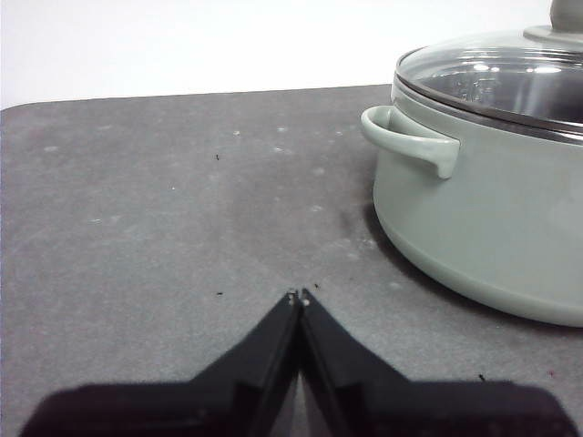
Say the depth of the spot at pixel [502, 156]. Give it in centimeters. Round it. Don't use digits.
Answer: twenty-two centimetres
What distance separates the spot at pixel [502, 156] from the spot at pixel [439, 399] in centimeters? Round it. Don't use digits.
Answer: twenty centimetres
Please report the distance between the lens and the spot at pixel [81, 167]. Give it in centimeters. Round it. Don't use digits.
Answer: forty-eight centimetres
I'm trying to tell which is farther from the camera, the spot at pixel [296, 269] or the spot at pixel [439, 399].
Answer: the spot at pixel [296, 269]
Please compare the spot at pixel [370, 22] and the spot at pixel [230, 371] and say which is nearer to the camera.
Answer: the spot at pixel [230, 371]
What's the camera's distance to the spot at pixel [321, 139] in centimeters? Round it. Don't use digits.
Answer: fifty-six centimetres
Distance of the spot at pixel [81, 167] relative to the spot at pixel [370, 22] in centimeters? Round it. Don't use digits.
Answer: fifty-four centimetres
